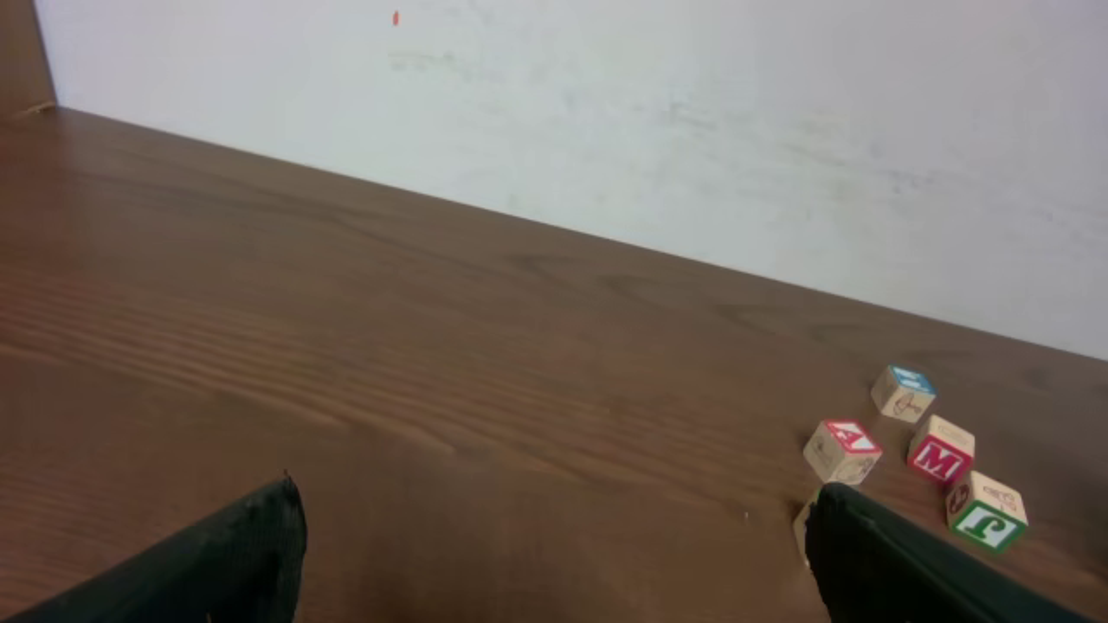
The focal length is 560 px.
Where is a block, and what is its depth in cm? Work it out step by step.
Position in the image: (987, 516)
Endpoints: (972, 540), (1001, 483)
Span in the image = √((1001 − 972)² + (540 − 483)²) = 64 px
Real span ≈ 4.0 cm
Distance = focal length × real span / span in the image = 560 × 4.0 / 64 = 35.0 cm
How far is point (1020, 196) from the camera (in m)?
0.56
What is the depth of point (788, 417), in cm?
41.2
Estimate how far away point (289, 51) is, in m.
0.54
